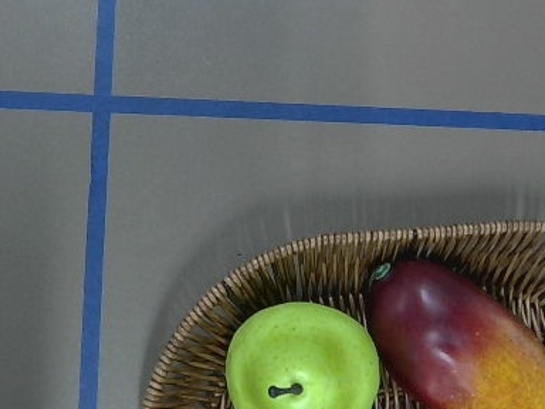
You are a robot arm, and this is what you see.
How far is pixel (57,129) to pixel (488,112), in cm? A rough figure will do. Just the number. 25
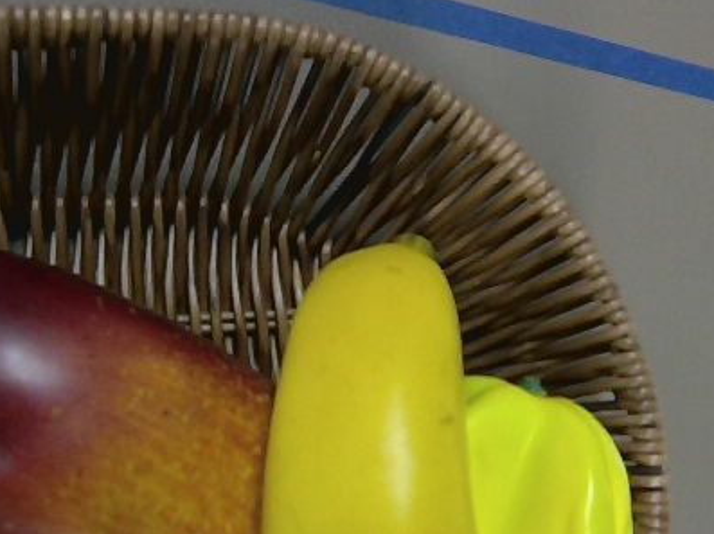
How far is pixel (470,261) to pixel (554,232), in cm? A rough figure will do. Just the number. 2
